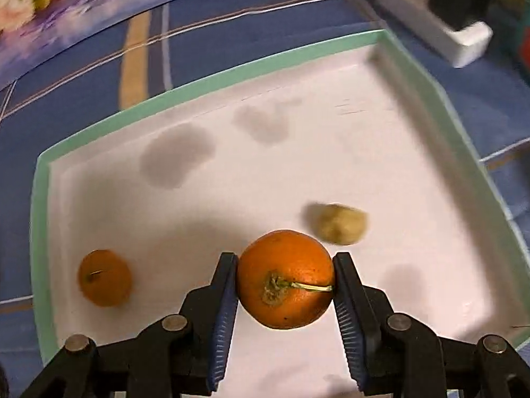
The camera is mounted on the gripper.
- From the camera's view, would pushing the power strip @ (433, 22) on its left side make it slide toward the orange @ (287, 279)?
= no
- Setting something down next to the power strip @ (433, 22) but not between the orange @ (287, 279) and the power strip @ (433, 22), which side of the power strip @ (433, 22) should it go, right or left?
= right
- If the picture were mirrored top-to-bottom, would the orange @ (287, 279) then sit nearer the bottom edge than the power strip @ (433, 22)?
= no
